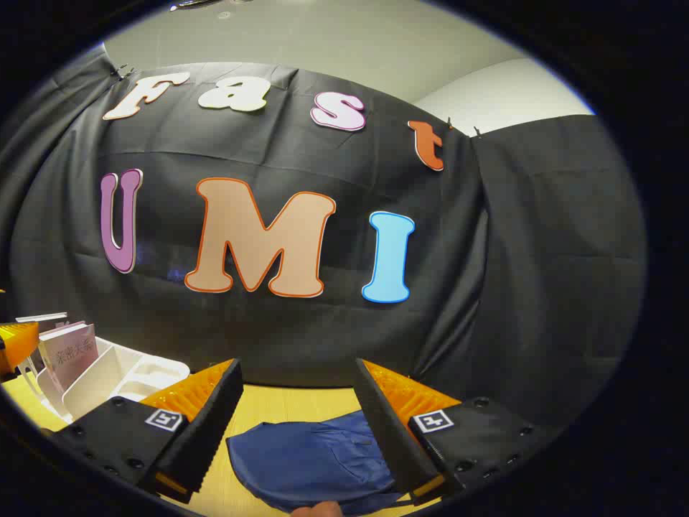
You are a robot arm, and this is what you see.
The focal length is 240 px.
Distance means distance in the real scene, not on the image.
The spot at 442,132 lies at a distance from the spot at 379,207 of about 0.483 meters.
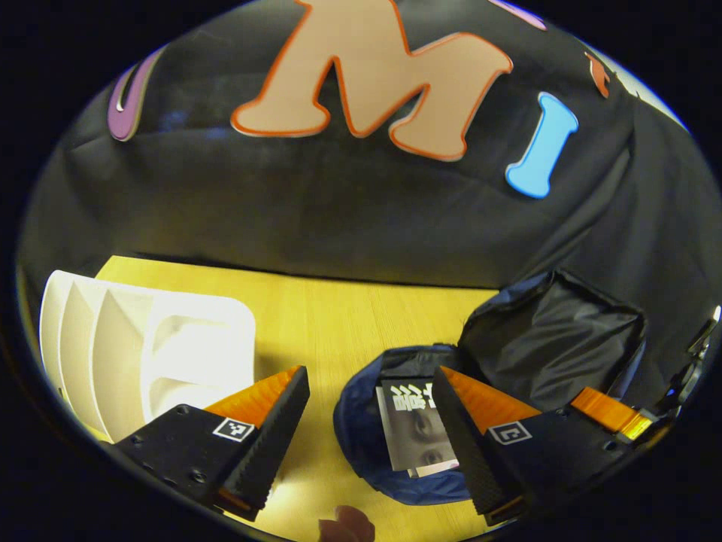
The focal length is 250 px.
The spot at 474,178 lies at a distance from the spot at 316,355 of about 0.429 meters.
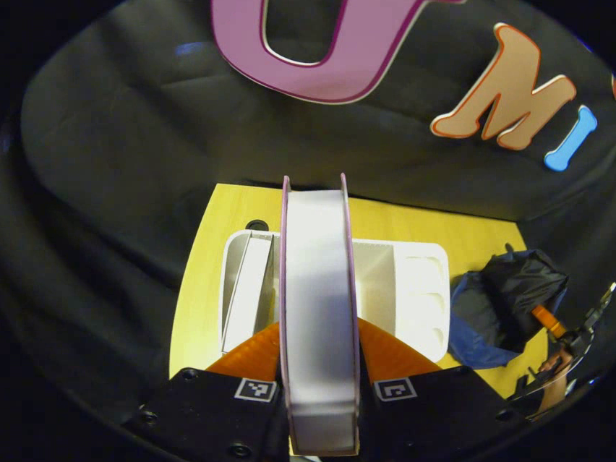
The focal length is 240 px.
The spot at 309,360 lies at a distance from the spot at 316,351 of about 0.006 meters.
